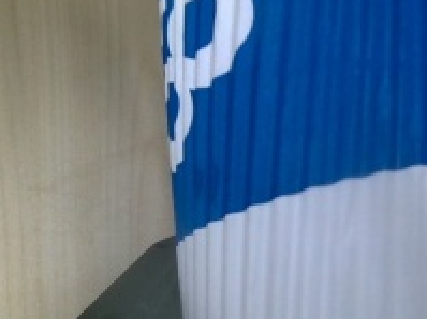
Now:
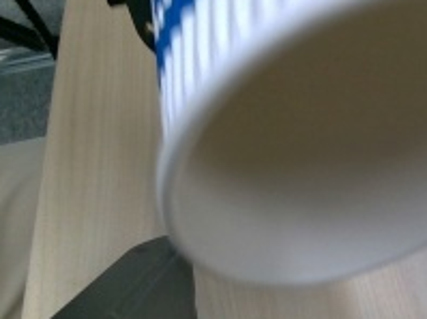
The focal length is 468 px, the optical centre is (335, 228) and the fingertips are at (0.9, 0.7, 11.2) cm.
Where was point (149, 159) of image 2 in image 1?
[106, 46]
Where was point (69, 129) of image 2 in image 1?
[9, 7]
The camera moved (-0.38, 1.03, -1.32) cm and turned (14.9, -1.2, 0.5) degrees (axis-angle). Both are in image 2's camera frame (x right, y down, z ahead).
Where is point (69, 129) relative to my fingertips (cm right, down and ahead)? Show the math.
Same point in image 1: (9, 7)
Lens distortion: small
With the camera's turn undone = (9, 7) rotated by (-14.9, 1.2, -0.5) degrees = (47, 147)
Shift in x = 47 − 69 = -22 px
Pixels from centre = 47 − 335 = -288 px
Depth = (focal length × move right − pixels from centre × move ahead) ÷ shift = (468 × (-0.38) − (-288) × (-1.32)) ÷ (-22) = (-177.84 − 380.16) ÷ (-22) = -558 ÷ (-22) = 25.4 cm
Right of the camera ≈ -14.6 cm
Down from the camera ≈ -5.4 cm
From the fingertips = (right, down, depth) − fingertips = (-14.6, -5.4, 25.4) − (0.9, 0.7, 11.2) = (-15.5, -6.1, 14.2) cm
Would closing now pinch that exact spot? no
